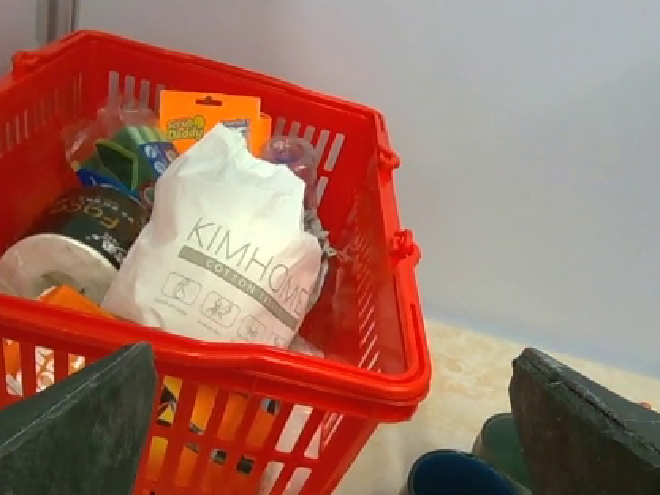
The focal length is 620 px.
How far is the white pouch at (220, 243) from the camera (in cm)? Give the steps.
True size ≈ 12.3 cm
Endpoints: (153, 213), (315, 286)
Size in pixels = √((315 - 153)² + (286 - 213)²) = 178 px
Depth = focal length · true size / size in pixels = 620 · 12.3 / 178 = 42.8 cm
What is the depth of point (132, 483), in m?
0.135
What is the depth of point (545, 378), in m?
0.125
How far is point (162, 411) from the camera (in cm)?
30.9
